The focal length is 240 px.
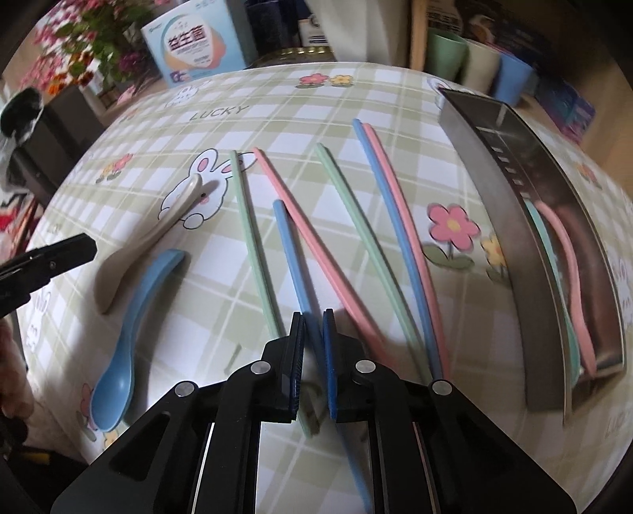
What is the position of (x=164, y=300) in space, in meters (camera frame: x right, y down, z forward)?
(-0.104, 0.026, 0.148)

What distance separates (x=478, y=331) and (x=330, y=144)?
18.5 centimetres

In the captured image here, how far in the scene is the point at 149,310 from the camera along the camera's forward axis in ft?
0.48

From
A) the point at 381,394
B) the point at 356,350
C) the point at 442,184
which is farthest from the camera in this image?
the point at 442,184

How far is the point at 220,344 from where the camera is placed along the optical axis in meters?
0.13

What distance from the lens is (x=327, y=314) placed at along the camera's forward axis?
0.387ft

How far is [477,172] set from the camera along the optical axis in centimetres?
15.3

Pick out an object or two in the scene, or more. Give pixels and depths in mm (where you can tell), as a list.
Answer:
- short blue chopstick [295, 269]: 145 mm
- pink chopstick [313, 237]: 153 mm
- mint-green chopstick [250, 238]: 159 mm
- pink spoon [570, 269]
- steel utensil tray [510, 222]: 118 mm

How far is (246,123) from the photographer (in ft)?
0.77

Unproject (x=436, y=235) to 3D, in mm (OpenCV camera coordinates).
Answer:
(82, -18, 147)

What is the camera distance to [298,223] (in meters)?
0.16

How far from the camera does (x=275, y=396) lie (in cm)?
6.9

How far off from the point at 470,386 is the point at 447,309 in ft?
0.16

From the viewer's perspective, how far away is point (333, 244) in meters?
0.15

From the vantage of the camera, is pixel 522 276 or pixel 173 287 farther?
pixel 173 287

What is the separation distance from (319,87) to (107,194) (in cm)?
31.4

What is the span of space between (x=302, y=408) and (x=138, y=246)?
0.558 ft

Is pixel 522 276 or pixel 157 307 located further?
pixel 157 307
